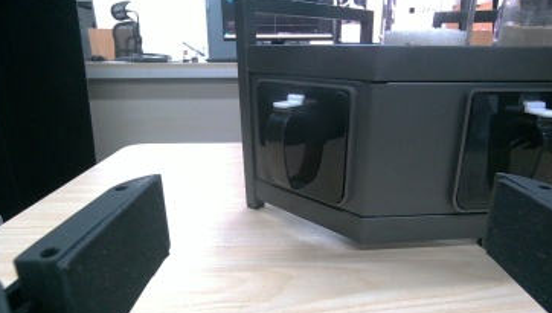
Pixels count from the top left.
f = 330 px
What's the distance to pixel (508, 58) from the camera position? 18.7 centimeters
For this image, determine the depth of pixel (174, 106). 159.4 centimeters
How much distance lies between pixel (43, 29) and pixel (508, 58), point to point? 141.3 centimeters
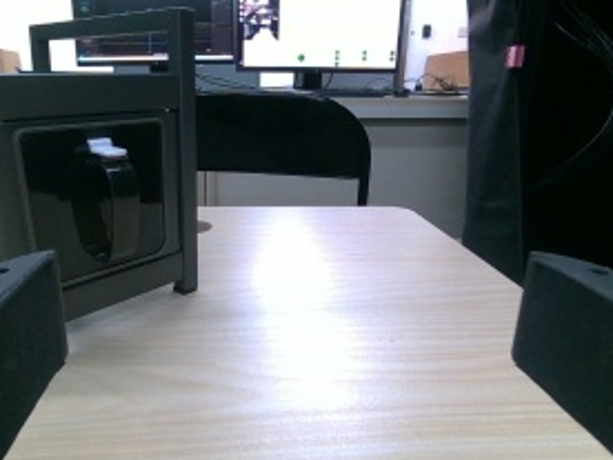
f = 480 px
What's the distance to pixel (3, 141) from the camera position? 18.5 centimeters
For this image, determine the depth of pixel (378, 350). 25.2 centimeters
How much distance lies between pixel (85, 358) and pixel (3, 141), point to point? 10.8 centimeters
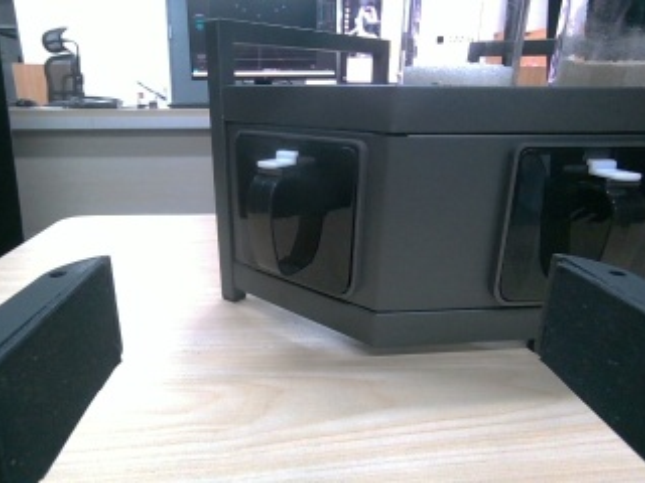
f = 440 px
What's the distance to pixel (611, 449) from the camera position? 17.2 centimeters
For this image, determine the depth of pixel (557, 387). 20.9 centimeters
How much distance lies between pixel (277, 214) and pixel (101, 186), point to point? 152.8 centimeters
